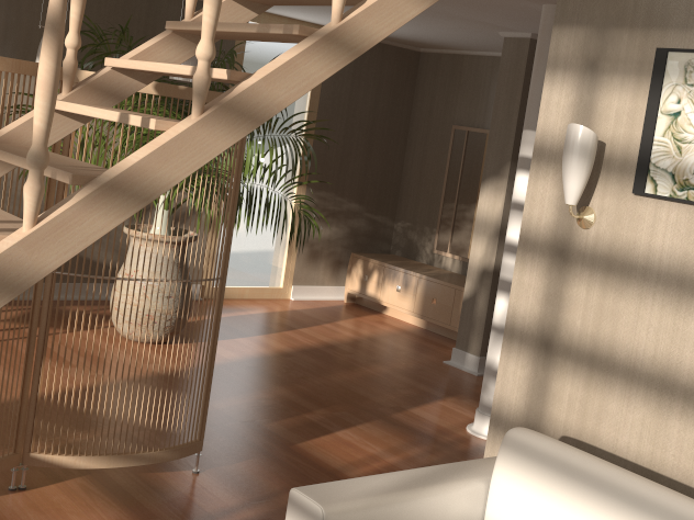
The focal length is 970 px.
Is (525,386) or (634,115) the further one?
(525,386)

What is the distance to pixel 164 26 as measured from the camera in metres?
7.45

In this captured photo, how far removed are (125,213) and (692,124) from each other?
5.72 ft

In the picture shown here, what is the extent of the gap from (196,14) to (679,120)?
5.97ft

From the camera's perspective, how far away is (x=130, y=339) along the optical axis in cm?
643

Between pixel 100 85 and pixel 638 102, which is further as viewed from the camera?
pixel 100 85

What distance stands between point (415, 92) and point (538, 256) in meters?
5.76

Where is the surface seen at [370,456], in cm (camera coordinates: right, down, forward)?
(12, 96, 485)

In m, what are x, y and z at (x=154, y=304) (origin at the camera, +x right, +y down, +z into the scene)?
(-1.21, 0.27, 6.28)

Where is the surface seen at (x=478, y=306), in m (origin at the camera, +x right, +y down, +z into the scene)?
(0.93, 0.33, 6.86)

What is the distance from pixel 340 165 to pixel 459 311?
1862mm

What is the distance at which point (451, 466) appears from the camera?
3.09m

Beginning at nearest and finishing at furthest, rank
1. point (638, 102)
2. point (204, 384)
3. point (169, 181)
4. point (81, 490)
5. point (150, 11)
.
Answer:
1. point (169, 181)
2. point (638, 102)
3. point (81, 490)
4. point (204, 384)
5. point (150, 11)

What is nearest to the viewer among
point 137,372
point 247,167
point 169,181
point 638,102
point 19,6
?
point 169,181

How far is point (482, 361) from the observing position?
6.85 meters

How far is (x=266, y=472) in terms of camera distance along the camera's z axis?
4.46 m

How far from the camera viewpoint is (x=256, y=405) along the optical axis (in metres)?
5.44

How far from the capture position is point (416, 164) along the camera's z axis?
901 centimetres

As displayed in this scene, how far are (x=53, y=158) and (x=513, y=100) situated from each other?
14.0ft

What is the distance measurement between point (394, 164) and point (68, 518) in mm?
5841

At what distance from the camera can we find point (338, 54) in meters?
2.93

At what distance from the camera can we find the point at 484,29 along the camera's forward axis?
6693 mm

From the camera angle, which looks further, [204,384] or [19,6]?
[19,6]
